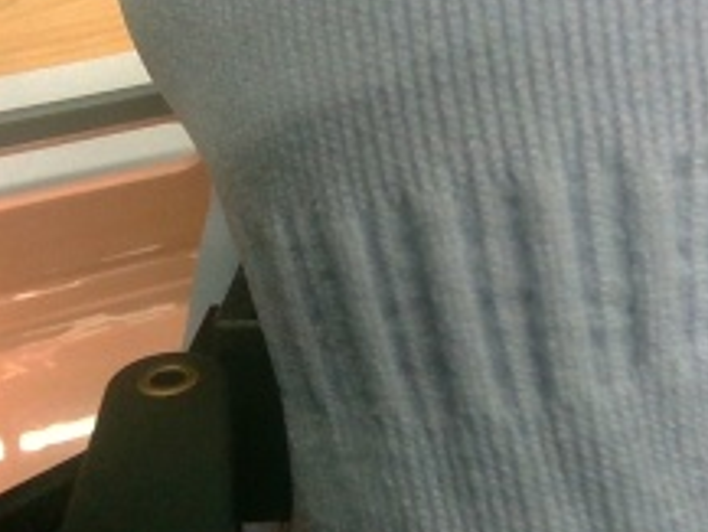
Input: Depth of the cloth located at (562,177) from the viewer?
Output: Its depth is about 0.055 m.
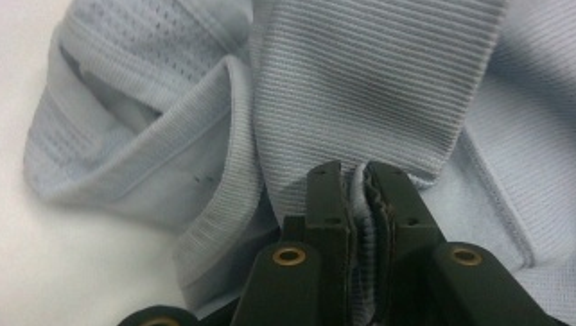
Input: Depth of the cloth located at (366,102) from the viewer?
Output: Its depth is about 0.116 m.
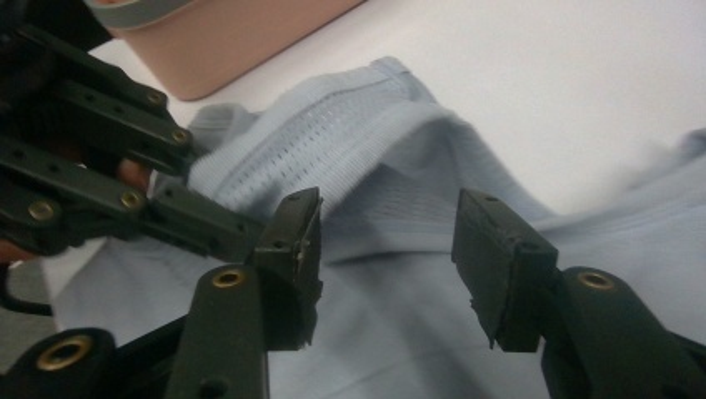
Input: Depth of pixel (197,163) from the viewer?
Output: Its depth is about 0.154 m.
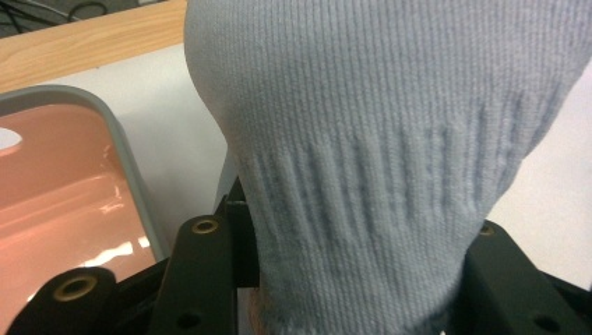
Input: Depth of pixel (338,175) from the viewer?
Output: Its depth is about 0.057 m.
